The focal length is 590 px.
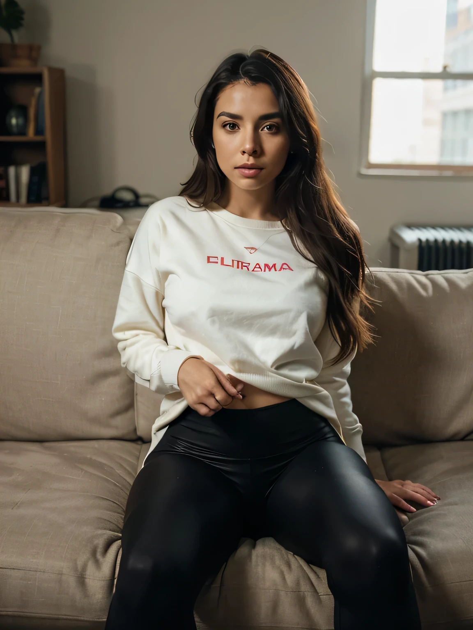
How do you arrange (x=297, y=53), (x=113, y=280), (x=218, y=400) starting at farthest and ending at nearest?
(x=297, y=53) → (x=113, y=280) → (x=218, y=400)

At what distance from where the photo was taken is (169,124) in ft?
11.9

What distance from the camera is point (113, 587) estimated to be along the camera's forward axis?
1.00 metres

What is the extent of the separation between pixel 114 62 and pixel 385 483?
3176 millimetres

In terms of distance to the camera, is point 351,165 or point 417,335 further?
point 351,165

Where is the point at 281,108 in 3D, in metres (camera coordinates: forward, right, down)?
(1.15, 0.09, -0.41)

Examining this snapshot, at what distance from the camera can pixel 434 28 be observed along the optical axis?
368 cm

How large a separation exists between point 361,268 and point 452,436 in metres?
0.50

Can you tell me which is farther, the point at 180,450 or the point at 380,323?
the point at 380,323

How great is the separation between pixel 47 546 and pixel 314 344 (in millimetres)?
624

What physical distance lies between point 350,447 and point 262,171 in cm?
60

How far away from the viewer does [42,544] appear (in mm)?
1035

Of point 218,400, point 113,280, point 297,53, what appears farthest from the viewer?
point 297,53

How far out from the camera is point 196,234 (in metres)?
1.20

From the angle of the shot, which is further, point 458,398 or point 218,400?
point 458,398

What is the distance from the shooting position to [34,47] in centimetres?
334

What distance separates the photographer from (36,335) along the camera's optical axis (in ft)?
4.59

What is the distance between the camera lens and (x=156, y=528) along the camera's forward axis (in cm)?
90

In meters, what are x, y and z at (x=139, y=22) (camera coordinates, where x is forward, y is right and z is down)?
(3.49, -0.58, -1.74)

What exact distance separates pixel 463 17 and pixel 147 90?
2.01m

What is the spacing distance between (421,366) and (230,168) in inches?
26.4

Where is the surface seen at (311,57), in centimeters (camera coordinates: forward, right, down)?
(352, 45, -155)

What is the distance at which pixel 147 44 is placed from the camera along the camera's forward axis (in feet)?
11.5
